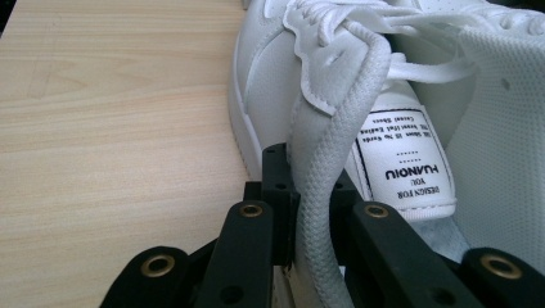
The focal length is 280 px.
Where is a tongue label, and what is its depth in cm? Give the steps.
Location: (404, 170)
Edge pixels: (390, 111), (415, 218)
Size in pixels = √((415 − 390)² + (218 − 111)²) = 110 px
Physical size ≈ 4.3 cm
Distance from the camera = focal length × physical size ÷ size in pixels = 280 × 4.3 ÷ 110 = 10.9 cm
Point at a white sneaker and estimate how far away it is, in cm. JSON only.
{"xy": [288, 95], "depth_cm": 10.0}
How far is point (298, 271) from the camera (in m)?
0.083
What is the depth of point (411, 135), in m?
0.108
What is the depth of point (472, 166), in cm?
10.0
